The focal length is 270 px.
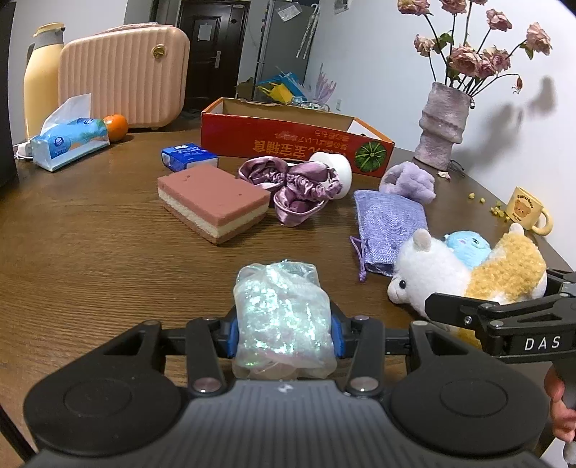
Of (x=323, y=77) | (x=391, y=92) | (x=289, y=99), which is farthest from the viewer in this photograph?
(x=289, y=99)

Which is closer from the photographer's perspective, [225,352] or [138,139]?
[225,352]

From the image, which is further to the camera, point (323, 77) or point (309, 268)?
point (323, 77)

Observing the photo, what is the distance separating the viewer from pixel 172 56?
409 mm

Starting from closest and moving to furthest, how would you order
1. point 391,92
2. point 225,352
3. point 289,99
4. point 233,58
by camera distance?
point 225,352 → point 391,92 → point 289,99 → point 233,58

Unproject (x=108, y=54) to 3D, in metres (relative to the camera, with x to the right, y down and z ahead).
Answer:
(-0.366, -0.382, 0.358)

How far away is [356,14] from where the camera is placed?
1.420 meters

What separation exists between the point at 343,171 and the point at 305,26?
120.46 inches

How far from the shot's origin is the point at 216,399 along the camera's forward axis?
5.4 centimetres

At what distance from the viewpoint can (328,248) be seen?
0.260 meters

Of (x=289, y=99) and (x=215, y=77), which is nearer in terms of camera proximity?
(x=289, y=99)

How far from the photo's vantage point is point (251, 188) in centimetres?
26.2

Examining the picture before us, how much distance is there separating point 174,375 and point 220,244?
128mm

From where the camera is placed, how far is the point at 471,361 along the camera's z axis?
0.060 m

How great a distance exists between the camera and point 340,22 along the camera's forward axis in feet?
5.584

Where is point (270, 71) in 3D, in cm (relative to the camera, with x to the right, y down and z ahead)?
(-18.1, -190.0, 260.0)

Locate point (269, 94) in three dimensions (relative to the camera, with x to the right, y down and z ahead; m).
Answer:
(-0.179, -1.522, 2.516)

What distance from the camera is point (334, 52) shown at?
1.876 m

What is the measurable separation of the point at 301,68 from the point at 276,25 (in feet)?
2.040

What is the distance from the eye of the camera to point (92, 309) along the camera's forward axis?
151 millimetres

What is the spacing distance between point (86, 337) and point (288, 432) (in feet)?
0.529

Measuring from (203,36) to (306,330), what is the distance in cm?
501.3

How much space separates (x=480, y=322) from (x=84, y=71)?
0.710 m
